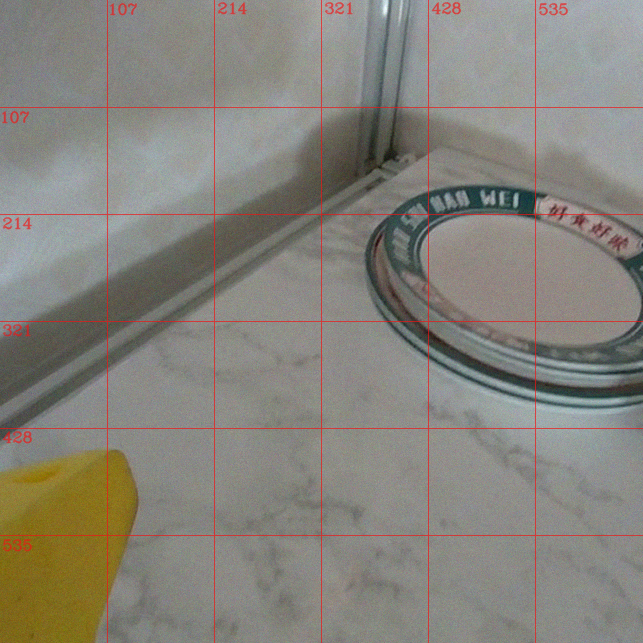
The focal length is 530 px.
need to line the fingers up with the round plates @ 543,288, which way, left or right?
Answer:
right
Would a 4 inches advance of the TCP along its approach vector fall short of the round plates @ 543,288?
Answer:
yes
